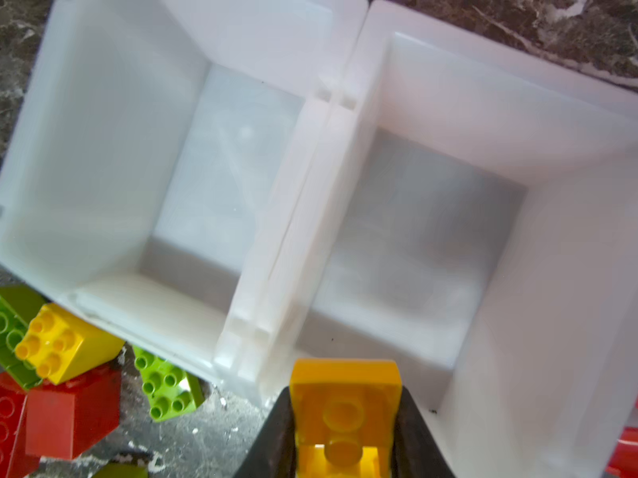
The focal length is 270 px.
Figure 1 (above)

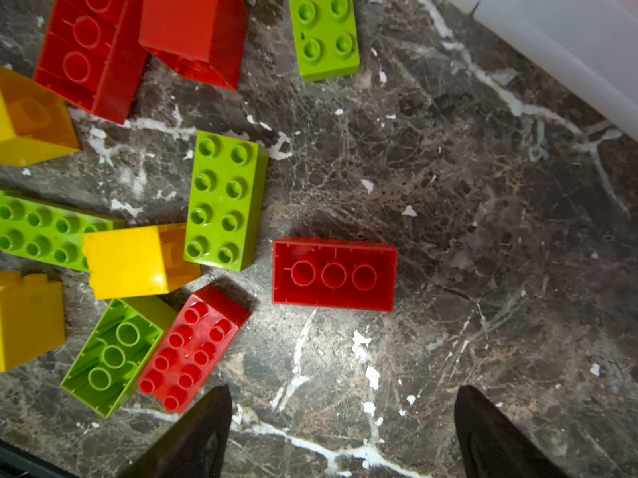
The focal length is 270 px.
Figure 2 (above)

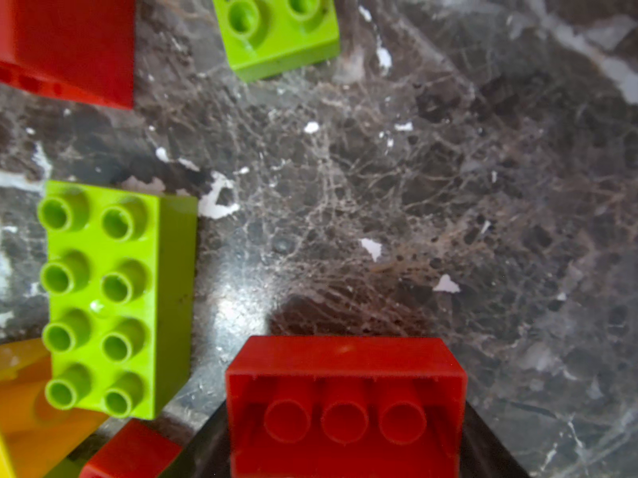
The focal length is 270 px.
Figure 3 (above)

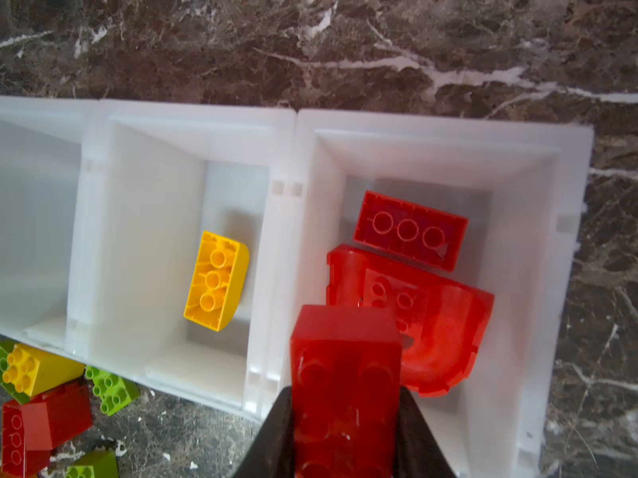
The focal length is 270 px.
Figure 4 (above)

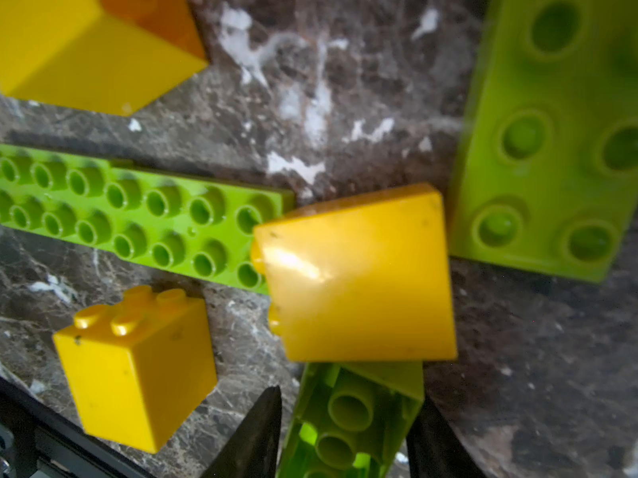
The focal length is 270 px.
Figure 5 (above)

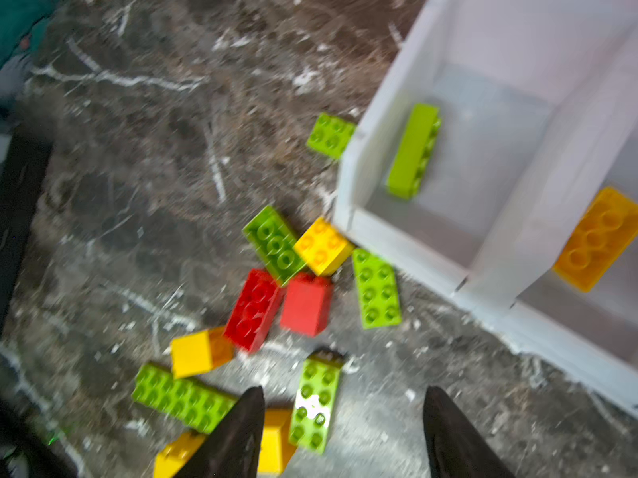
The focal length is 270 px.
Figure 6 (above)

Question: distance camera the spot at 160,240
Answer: 310 mm.

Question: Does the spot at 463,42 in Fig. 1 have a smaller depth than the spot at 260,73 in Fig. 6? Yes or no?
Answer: Yes.

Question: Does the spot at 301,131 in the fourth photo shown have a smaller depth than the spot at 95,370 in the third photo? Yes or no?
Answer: No.

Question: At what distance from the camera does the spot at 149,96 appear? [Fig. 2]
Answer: 161 mm.

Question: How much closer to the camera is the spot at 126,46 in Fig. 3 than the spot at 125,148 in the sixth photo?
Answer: 253 mm.

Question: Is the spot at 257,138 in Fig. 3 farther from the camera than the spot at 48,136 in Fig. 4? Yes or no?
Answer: No.

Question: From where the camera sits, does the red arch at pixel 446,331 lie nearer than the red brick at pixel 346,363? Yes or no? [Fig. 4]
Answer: No.

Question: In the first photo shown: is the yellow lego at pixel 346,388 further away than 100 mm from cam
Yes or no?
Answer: No.

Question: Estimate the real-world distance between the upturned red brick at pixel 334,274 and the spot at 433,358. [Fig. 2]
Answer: 83 mm.

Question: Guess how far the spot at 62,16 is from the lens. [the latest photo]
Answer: 401 mm.

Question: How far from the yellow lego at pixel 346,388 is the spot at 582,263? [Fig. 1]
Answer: 100 mm.

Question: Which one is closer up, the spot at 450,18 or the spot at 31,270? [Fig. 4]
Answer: The spot at 450,18.

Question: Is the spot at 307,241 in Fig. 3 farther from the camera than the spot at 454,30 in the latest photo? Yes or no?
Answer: No.

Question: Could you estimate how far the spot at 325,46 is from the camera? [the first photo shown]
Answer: 100 mm.

